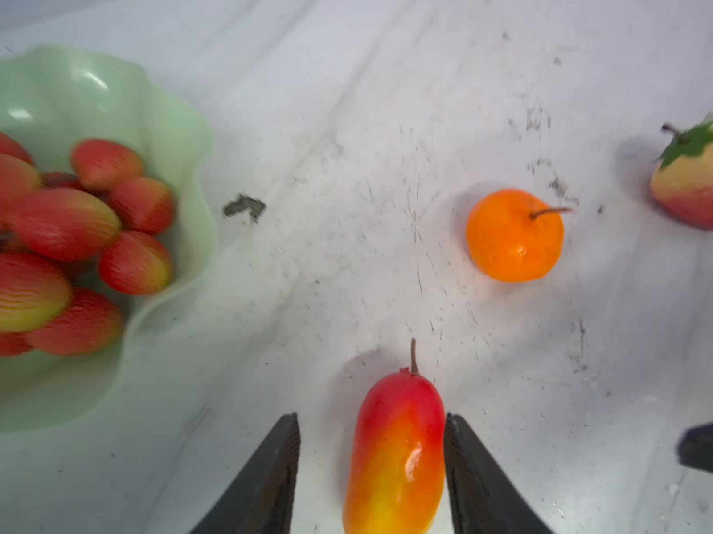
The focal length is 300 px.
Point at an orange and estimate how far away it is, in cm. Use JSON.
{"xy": [516, 230], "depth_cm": 18.8}
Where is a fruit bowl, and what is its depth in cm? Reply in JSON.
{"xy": [58, 95], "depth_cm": 20.2}
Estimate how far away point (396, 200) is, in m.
0.240
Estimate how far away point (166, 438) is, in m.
0.181
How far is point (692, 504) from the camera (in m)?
0.178
